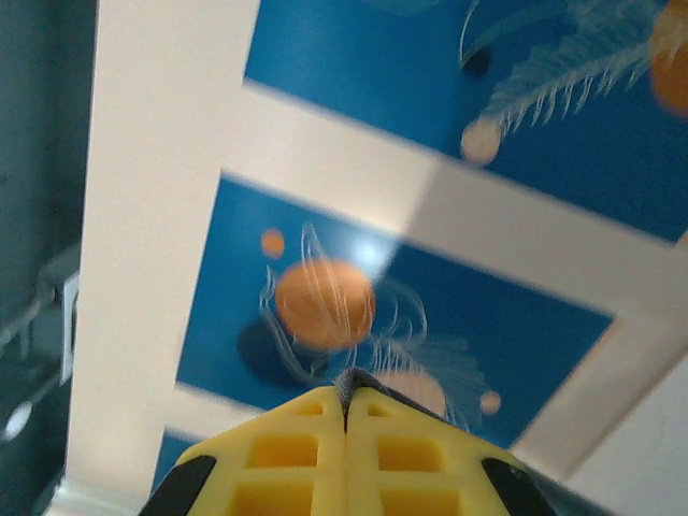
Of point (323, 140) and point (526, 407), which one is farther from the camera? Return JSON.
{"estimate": "point (526, 407)"}
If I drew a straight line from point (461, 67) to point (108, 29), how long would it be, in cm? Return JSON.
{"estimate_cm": 43.1}
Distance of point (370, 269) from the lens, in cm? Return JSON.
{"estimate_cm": 62.4}
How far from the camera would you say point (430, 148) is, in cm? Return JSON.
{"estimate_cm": 54.2}
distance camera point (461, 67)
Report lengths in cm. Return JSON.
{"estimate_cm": 49.7}
